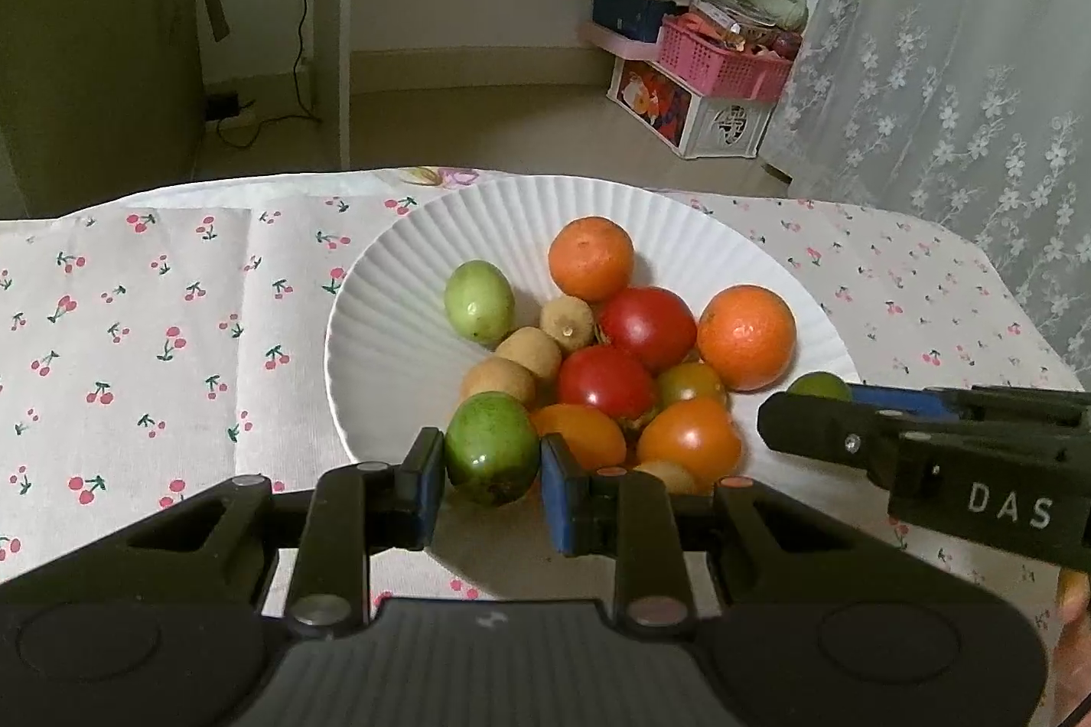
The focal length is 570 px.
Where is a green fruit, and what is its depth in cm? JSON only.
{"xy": [493, 454], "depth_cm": 14.2}
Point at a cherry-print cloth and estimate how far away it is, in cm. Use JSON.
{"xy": [118, 357], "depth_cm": 21.6}
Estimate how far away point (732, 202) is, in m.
0.36
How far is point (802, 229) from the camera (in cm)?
36.0
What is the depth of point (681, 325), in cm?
21.8
